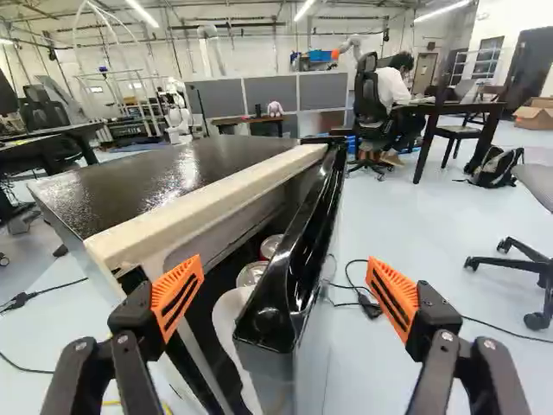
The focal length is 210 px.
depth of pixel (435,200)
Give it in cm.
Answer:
187.6cm
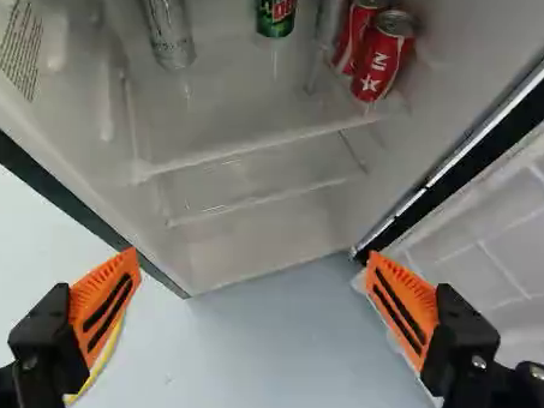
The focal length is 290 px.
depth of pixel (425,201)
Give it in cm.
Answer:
46.2cm
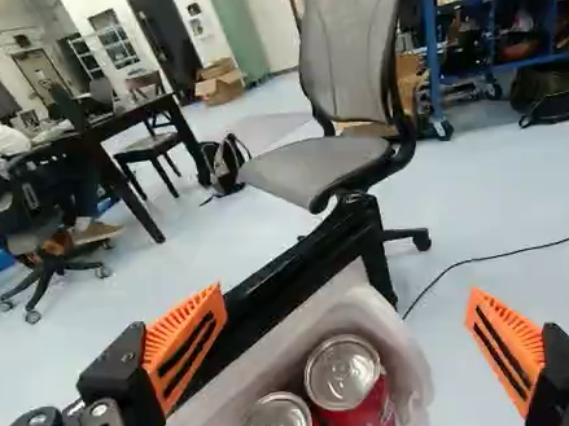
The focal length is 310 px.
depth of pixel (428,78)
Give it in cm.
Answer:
211.1cm
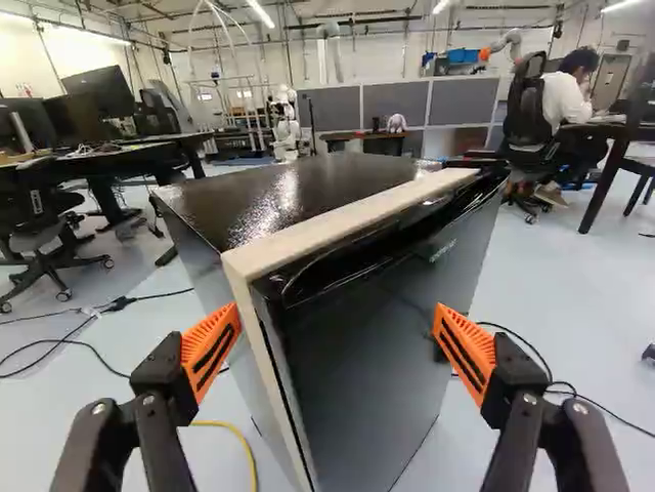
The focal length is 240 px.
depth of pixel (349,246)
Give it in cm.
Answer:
21.5cm
